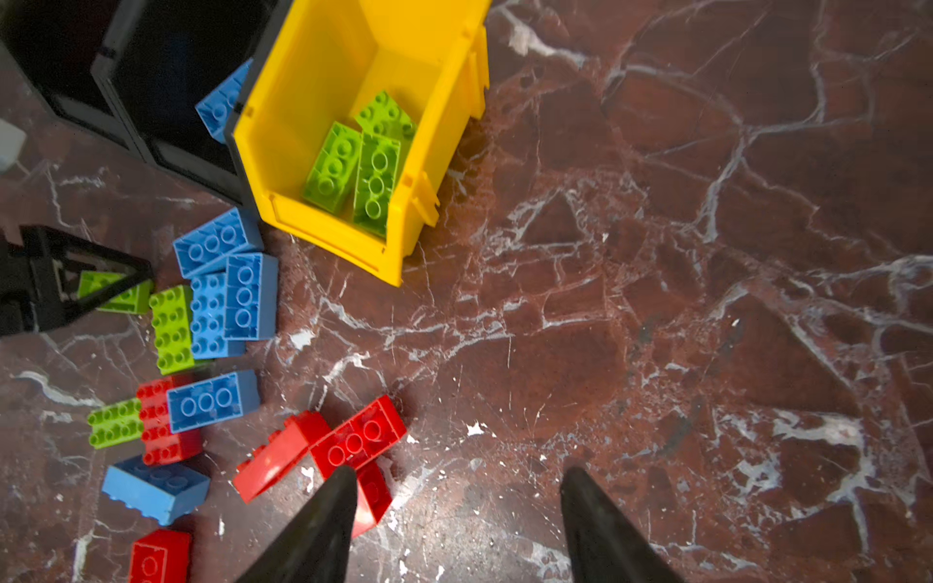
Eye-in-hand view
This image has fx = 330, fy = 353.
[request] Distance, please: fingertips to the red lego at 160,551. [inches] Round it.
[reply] Approx. 12 in
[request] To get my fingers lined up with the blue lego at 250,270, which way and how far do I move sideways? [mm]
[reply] Left 170 mm
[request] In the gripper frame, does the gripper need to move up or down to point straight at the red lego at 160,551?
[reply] Down
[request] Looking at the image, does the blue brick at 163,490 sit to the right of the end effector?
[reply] No
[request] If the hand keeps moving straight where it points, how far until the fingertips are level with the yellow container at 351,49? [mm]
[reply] Approx. 249 mm
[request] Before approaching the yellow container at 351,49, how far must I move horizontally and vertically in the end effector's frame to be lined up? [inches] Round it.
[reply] Left 3 in and up 5 in
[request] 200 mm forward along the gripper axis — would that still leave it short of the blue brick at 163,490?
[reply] No
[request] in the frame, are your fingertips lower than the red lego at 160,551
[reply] No
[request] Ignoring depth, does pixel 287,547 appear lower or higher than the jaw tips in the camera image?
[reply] Lower
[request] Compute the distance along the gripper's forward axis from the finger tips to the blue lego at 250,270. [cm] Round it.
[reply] Approx. 19 cm
